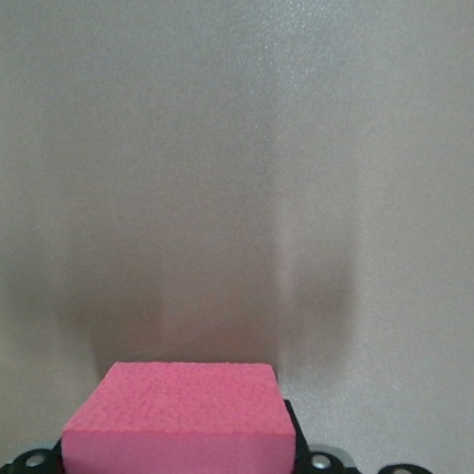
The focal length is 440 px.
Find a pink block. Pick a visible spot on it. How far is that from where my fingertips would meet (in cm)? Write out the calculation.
Where the fingertips would meet: pixel (189, 435), depth ~ 16.4 cm
Pink block: pixel (180, 448), depth ~ 10.9 cm
Ahead = object depth - fingertip depth = 10.9 - 16.4 = -5.5 cm
Right of the fingertips ~ 0.1 cm
Down from the fingertips ~ -1.7 cm
Distance = sqrt(ahead**2 + right**2 + down**2) = sqrt((-5.5)**2 + 0.1**2 + (-1.7)**2) = 5.8 cm
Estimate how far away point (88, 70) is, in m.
0.162
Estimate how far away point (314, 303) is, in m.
0.166
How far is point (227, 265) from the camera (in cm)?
16.6
